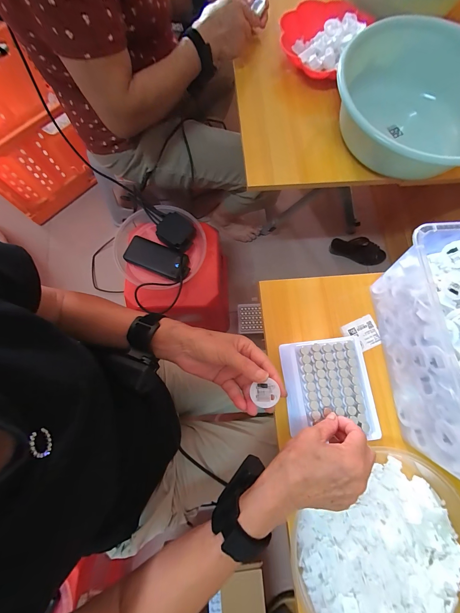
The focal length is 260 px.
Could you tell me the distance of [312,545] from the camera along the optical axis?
327 millimetres

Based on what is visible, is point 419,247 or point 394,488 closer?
point 419,247

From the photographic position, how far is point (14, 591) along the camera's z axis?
0.527 feet

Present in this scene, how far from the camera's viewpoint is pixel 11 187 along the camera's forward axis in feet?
2.539

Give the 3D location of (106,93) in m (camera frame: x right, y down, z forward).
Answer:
(-0.199, -0.343, 0.413)

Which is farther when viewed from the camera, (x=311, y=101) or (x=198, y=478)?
(x=311, y=101)

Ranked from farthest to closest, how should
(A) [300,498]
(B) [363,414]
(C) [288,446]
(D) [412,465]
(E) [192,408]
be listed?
(E) [192,408] → (D) [412,465] → (B) [363,414] → (C) [288,446] → (A) [300,498]

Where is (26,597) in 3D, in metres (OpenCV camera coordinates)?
(-0.131, 0.187, 0.167)

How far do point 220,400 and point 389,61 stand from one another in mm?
700

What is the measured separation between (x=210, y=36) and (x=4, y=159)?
640 millimetres

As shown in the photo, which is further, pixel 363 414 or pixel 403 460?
pixel 403 460

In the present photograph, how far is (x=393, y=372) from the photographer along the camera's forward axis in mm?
384

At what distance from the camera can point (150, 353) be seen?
0.323 m

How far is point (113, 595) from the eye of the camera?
258 mm

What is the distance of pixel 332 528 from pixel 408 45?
2.526 feet

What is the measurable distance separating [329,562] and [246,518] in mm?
167

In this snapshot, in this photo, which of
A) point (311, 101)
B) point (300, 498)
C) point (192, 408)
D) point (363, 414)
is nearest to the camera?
point (300, 498)

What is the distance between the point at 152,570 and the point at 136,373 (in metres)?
0.197

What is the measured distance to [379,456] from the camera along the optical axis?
0.367m

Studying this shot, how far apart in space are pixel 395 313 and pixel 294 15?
2.092ft

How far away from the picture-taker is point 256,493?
0.823 ft

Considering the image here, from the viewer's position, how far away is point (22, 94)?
86.1 centimetres

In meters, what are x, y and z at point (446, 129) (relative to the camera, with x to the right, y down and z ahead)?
(0.414, -0.338, 0.490)
